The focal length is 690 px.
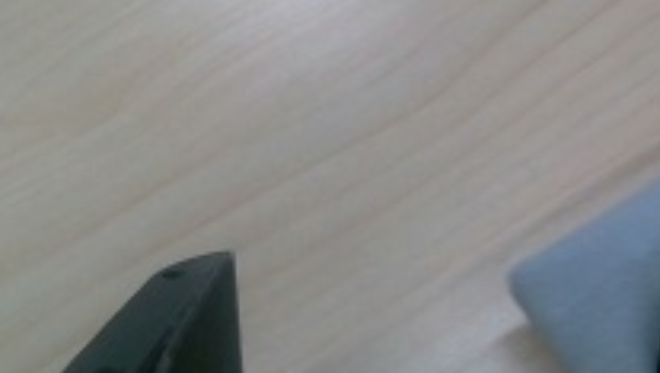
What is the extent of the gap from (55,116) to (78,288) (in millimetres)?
47

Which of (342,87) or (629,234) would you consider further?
(342,87)

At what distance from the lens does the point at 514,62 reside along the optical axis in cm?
15.5

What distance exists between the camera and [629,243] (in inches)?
3.98

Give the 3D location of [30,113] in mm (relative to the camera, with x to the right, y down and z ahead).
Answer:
(-70, -17, 172)

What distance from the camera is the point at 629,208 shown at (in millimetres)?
105

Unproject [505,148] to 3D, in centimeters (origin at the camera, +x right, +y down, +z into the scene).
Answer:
(3.7, -0.8, 14.3)

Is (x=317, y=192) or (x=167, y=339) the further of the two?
(x=317, y=192)

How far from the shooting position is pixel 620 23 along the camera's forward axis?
6.13 inches

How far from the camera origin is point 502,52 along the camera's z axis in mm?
157

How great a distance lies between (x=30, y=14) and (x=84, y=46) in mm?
22

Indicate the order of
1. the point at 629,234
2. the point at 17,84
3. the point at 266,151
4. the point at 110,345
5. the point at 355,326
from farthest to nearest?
the point at 17,84 > the point at 266,151 > the point at 355,326 > the point at 629,234 > the point at 110,345

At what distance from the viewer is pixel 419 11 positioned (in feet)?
0.550

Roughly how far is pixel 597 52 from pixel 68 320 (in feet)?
0.411

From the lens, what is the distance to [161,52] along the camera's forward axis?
0.573 ft

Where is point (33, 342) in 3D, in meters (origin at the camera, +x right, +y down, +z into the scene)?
(-0.058, 0.031, 0.138)

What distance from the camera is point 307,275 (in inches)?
5.34

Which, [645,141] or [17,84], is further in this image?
[17,84]

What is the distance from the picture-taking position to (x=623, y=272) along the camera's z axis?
9.9 centimetres

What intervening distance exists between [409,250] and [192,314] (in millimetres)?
61

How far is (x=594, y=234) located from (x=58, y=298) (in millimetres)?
104

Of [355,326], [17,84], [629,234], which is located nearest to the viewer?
[629,234]

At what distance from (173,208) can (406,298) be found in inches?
2.12
